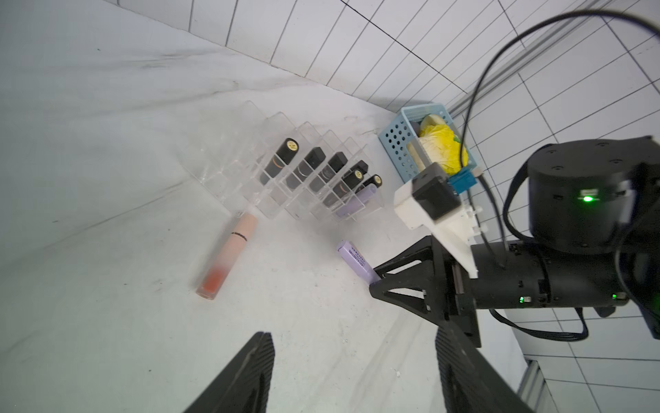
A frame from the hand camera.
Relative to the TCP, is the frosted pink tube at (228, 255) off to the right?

No

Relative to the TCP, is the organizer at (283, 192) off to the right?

No

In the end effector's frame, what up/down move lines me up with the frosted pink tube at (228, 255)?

Down by 6.5 cm

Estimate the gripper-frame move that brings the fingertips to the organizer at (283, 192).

Left by 8.2 cm, then down by 4.2 cm, then forward by 23.9 cm

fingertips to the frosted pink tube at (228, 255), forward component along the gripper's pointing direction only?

13.4 cm

